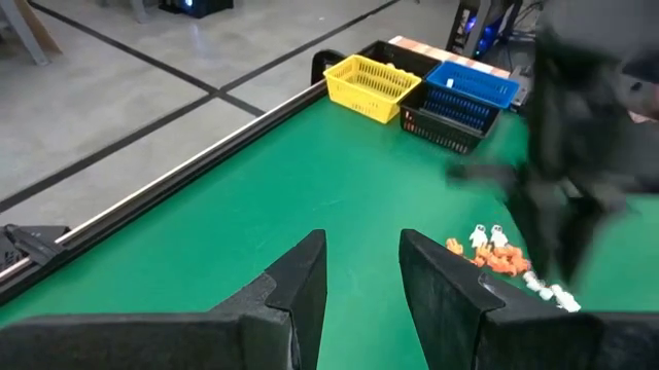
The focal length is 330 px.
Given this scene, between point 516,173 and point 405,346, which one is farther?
point 405,346

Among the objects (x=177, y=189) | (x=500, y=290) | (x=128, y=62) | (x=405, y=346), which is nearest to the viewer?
(x=500, y=290)

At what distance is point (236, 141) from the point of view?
0.539 m

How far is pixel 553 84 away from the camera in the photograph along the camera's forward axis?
252mm

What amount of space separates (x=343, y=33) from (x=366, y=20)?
52.8 cm

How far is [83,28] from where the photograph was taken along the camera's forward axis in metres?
3.227

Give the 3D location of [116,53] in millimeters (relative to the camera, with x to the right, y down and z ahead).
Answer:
(-1903, -1189, 2912)

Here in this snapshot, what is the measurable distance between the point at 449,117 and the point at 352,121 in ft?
0.629

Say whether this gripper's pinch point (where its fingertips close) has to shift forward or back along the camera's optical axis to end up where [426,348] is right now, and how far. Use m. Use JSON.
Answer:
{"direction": "back", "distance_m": 0.025}

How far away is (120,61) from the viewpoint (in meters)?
2.828

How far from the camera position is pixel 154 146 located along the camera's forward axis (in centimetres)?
205.5

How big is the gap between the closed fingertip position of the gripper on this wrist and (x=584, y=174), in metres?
0.221

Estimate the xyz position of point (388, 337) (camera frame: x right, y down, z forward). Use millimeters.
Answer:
(59, 158, 353)

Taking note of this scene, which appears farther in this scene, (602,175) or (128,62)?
(128,62)

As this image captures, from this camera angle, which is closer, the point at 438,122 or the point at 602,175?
the point at 602,175

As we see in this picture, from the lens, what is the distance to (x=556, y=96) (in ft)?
0.821

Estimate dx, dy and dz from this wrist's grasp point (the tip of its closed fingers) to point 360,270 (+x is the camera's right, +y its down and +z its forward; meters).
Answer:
(0.024, 0.081, 0.299)

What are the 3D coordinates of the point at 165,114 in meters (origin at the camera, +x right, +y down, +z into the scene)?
(-1.168, -0.518, 2.313)

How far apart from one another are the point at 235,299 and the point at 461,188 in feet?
1.676

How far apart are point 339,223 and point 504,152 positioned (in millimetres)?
345

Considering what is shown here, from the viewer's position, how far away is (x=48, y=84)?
98.15 inches

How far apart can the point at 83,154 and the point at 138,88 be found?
0.803m

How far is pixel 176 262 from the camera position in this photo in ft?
1.300

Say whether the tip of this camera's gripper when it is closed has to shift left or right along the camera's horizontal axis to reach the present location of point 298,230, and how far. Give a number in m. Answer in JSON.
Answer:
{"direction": "left", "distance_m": 0.057}

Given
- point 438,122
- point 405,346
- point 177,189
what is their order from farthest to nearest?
point 438,122 → point 177,189 → point 405,346

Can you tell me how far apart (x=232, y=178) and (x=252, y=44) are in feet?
10.220

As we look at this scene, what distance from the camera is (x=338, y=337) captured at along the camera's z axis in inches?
13.76
